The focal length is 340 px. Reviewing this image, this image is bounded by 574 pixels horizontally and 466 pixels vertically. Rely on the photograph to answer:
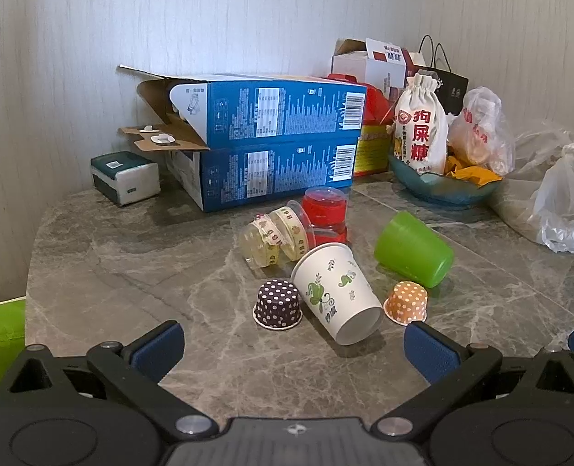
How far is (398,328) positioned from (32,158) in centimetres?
69.8

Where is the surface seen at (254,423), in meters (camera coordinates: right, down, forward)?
(-0.007, 0.037, 0.059)

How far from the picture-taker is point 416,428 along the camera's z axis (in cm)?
5.6

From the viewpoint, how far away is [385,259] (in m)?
0.404

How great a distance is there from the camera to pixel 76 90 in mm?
530

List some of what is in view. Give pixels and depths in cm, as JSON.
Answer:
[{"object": "counter", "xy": [120, 269], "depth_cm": 39.0}]

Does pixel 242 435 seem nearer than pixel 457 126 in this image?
Yes

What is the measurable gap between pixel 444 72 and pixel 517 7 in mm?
344

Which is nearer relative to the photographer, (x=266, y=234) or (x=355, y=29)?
(x=266, y=234)

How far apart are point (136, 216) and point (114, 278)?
168 millimetres

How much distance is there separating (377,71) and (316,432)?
87.8 centimetres

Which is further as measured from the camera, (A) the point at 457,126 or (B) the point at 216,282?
(A) the point at 457,126

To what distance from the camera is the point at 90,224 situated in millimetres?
486

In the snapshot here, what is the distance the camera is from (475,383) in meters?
0.070

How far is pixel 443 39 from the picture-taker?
91.8cm

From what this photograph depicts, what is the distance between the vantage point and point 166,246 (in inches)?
17.47

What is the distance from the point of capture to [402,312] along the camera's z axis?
33.2cm

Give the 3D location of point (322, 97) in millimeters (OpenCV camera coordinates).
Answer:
(60, -232, 549)
